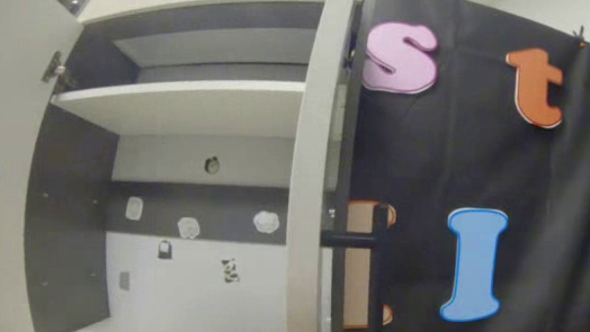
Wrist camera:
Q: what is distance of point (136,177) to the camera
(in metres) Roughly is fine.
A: approx. 0.70 metres
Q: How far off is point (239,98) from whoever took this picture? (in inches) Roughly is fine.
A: approx. 19 inches
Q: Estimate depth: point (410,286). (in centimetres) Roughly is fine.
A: approx. 68 centimetres
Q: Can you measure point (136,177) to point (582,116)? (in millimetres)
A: approx. 1058 millimetres
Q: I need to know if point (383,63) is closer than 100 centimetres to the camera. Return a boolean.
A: true
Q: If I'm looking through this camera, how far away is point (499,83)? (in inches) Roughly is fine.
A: approx. 30 inches
